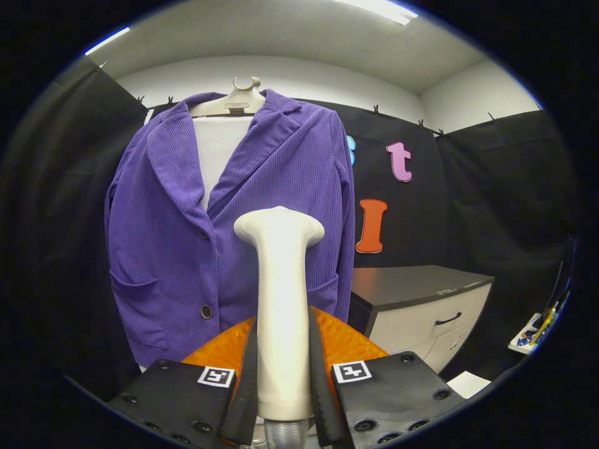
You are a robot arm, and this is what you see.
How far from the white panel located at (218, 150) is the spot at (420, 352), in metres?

0.708m

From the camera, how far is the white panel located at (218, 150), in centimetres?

It's 29.3cm away.

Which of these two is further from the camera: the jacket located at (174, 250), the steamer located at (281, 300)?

the jacket

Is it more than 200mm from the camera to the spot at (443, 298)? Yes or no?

Yes

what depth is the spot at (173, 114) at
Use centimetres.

Roughly 27.1cm.

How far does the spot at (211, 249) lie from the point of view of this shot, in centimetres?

24.3cm, roughly.

